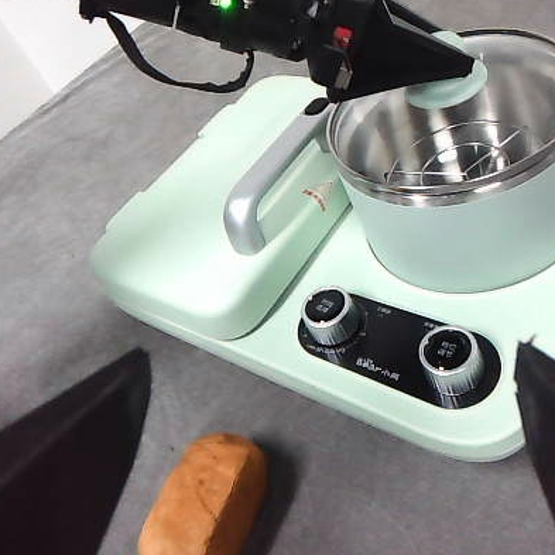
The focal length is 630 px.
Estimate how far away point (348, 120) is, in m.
0.421
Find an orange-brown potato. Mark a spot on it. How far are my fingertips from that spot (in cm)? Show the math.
Where the fingertips would meet: pixel (337, 366), depth ≈ 12.3 cm
Orange-brown potato: pixel (205, 493), depth ≈ 36.4 cm
Ahead = object depth - fingertip depth = 36.4 - 12.3 = 24.1 cm
Right of the fingertips ≈ -7.3 cm
Down from the fingertips ≈ 13.0 cm
Distance = sqrt(ahead^2 + right^2 + down^2) = sqrt(24.1^2 + (-7.3)^2 + 13.0^2) = 28.3 cm
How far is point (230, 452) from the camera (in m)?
0.380
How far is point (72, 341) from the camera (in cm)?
56.0
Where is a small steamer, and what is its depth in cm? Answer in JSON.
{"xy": [476, 232], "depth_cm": 35.6}
